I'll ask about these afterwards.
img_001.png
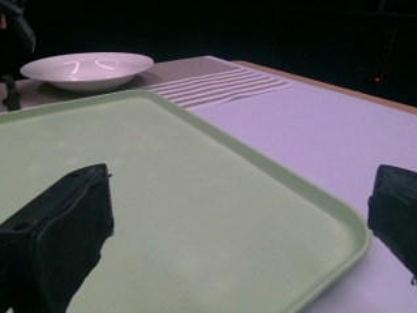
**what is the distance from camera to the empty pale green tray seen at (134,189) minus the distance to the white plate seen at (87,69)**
-0.319 meters

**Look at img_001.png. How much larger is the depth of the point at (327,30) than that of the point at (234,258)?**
1.190 meters

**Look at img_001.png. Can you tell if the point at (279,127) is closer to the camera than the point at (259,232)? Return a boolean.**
false

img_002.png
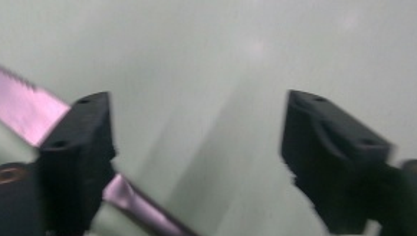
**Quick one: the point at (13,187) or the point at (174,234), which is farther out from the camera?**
the point at (174,234)

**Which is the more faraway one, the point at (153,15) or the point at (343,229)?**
the point at (153,15)

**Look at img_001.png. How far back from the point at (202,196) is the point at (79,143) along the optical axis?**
0.079 meters

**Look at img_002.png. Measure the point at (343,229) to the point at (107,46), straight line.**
0.112 meters

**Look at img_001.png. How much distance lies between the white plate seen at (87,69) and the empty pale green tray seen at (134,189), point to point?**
0.414 meters

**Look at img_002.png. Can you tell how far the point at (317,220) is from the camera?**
0.129 meters

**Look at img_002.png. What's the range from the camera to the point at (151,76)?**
0.134 meters

